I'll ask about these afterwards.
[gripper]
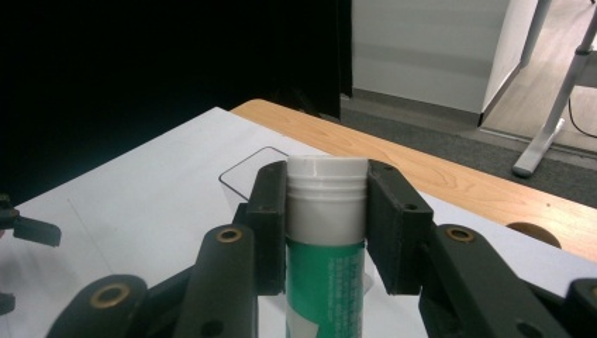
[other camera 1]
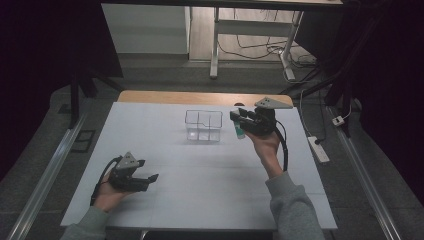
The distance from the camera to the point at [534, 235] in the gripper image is 1.0 feet.
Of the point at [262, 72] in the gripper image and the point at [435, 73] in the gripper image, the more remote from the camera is the point at [435, 73] in the gripper image.
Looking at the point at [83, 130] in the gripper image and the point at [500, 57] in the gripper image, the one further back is the point at [500, 57] in the gripper image.
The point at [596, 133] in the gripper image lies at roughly 4.6 feet from the camera.
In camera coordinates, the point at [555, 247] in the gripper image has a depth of 1.0 feet.
